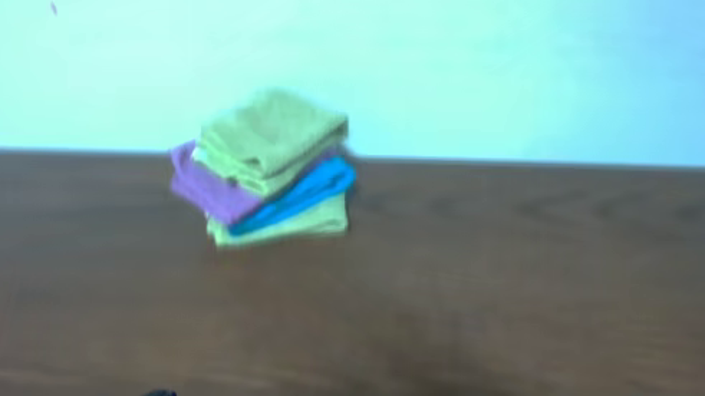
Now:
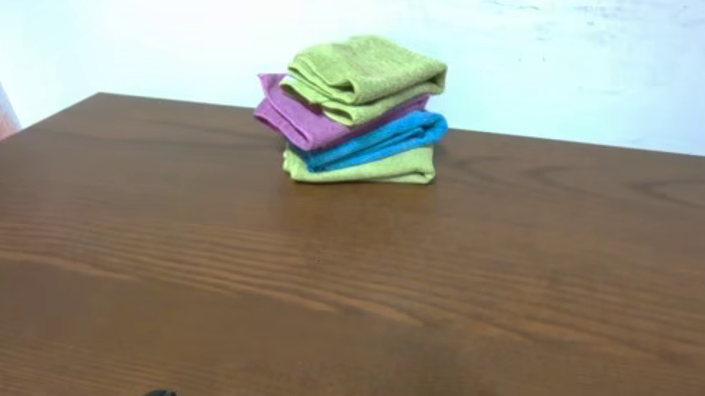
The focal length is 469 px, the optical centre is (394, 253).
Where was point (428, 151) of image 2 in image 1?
[341, 199]
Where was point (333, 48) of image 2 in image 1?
[238, 114]
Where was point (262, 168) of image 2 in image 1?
[186, 231]
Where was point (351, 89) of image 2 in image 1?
[259, 164]
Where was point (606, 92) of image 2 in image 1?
[497, 113]
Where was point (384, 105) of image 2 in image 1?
[293, 169]
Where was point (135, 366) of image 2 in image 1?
out of view
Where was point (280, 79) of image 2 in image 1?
[191, 152]
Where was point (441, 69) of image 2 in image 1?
[343, 120]
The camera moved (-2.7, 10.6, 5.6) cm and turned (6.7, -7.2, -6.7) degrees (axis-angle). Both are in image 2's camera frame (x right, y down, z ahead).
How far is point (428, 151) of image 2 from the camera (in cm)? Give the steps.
Same point in image 1: (341, 199)
Lens distortion: small
With the camera's turn undone = (341, 199) rotated by (-6.7, 7.2, 6.7) degrees = (404, 252)
Parallax in y = 252 - 151 = 101 px
Pixels from centre = 252 - 253 = -1 px
Depth = (focal length * move down - pixels from centre * move ahead) / parallax = (469 * 10.6 - (-1) * 5.6) / 101 = (4971.4 - (-5.6)) / 101 = 4977 / 101 = 49.3 cm
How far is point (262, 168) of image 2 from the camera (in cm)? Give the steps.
Same point in image 1: (186, 231)
Lens distortion: small
With the camera's turn undone = (186, 231) rotated by (-6.7, 7.2, 6.7) degrees = (254, 266)
Parallax in y = 266 - 168 = 98 px
Pixels from centre = 266 - 253 = 13 px
Depth = (focal length * move down - pixels from centre * move ahead) / parallax = (469 * 10.6 - 13 * 5.6) / 98 = (4971.4 - 72.8) / 98 = 4898.6 / 98 = 50.0 cm
